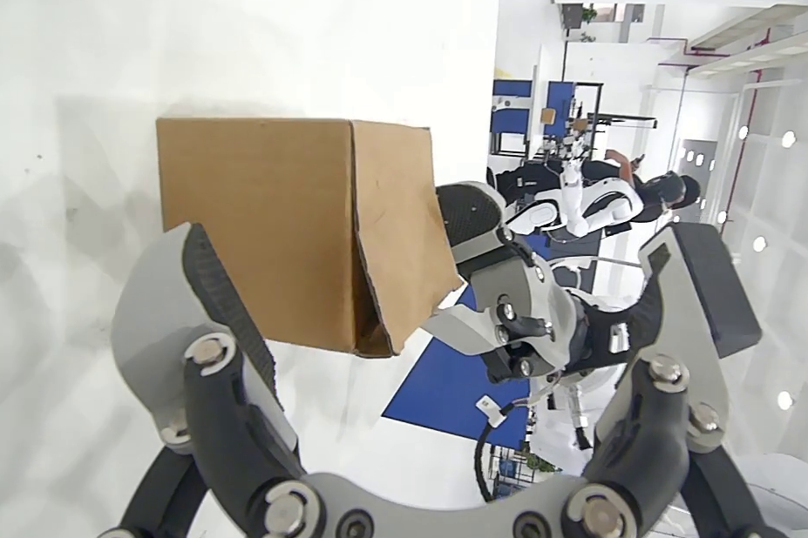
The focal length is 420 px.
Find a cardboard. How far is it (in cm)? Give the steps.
Position in the image: (319, 216)
Opposite edges: (305, 344), (310, 120)
Span in the image = √((310 - 305)² + (344 - 120)²) = 224 px
Physical span ≈ 8.1 cm
Distance = focal length × physical span / span in the image = 420 × 8.1 / 224 = 15.2 cm
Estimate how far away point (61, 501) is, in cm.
13.1
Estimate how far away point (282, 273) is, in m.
0.151
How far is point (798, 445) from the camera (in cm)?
485.4
